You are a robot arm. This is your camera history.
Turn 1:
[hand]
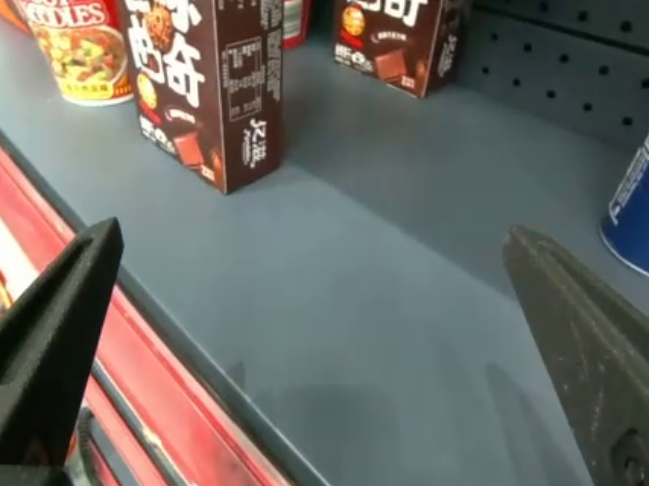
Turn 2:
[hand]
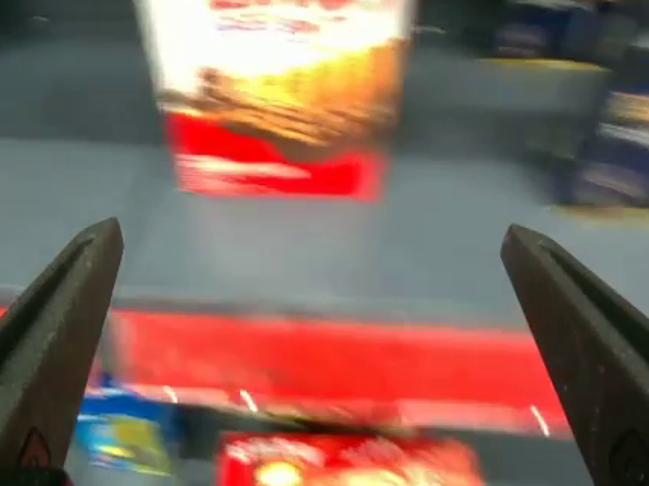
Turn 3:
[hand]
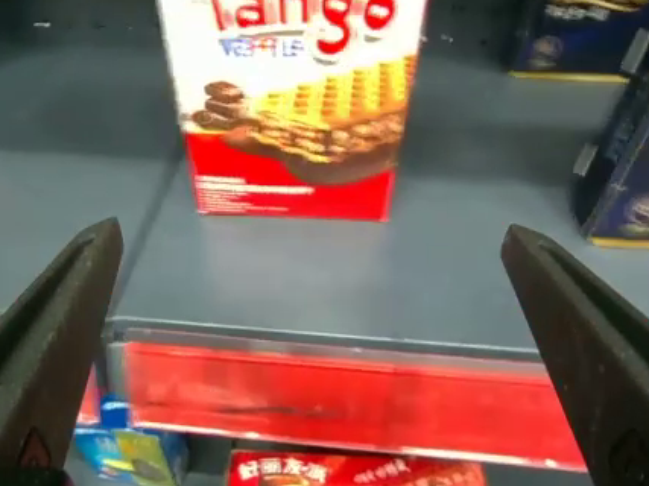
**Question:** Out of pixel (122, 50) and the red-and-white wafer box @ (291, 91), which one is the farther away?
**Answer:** pixel (122, 50)

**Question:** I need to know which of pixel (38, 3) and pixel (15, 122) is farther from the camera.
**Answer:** pixel (38, 3)

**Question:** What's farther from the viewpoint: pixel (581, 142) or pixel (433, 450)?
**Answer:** pixel (581, 142)

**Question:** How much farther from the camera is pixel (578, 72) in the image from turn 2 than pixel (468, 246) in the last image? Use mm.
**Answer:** 140 millimetres

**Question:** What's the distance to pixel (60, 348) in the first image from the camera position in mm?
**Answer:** roughly 84 millimetres

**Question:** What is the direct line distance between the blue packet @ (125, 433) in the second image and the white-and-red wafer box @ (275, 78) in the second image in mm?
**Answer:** roughly 419 millimetres

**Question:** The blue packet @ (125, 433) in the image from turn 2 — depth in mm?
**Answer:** roughly 489 millimetres

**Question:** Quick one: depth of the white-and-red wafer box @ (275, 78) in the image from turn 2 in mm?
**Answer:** roughly 224 millimetres

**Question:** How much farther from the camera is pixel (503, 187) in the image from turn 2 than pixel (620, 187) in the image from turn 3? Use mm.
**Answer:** 52 millimetres

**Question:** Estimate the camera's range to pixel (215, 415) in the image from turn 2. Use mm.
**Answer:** roughly 593 millimetres

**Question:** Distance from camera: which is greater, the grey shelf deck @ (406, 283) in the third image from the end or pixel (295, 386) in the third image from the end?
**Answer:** the grey shelf deck @ (406, 283) in the third image from the end

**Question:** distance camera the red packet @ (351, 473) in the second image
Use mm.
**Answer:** roughly 463 millimetres

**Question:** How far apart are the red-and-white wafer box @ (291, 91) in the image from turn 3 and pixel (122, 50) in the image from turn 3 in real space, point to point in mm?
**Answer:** roughly 241 millimetres

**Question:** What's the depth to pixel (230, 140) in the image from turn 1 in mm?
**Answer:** roughly 255 millimetres

